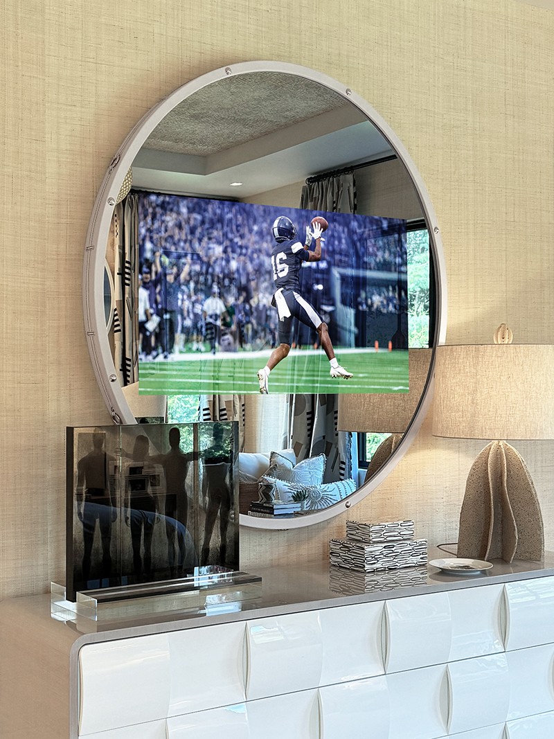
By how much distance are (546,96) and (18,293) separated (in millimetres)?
1564

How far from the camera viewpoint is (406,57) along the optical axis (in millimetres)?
2131

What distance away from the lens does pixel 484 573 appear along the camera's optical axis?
179 centimetres

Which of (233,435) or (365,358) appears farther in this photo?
(365,358)

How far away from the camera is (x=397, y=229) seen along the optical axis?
2080mm

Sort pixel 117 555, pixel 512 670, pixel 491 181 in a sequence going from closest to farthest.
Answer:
1. pixel 117 555
2. pixel 512 670
3. pixel 491 181

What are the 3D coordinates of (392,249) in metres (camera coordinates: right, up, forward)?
(0.28, 0.29, 2.08)

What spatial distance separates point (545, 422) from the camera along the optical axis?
196 cm

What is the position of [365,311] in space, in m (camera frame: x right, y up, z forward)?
(0.21, 0.14, 2.02)

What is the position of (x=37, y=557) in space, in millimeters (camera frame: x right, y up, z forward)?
(-455, -358, 1647)

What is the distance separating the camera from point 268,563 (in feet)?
6.25

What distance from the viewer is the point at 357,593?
1595 mm

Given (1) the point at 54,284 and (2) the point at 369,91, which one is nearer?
(1) the point at 54,284

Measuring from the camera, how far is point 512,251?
7.61 feet

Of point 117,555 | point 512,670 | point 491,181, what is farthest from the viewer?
point 491,181

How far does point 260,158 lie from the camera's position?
6.10 ft

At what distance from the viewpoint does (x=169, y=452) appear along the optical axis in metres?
1.55

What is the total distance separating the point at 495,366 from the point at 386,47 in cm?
82

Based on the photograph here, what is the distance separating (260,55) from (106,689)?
1.34 m

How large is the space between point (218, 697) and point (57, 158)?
103 centimetres

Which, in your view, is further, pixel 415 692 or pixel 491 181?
pixel 491 181

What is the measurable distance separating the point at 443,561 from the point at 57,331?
938 millimetres

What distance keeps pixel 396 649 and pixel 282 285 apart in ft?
2.57
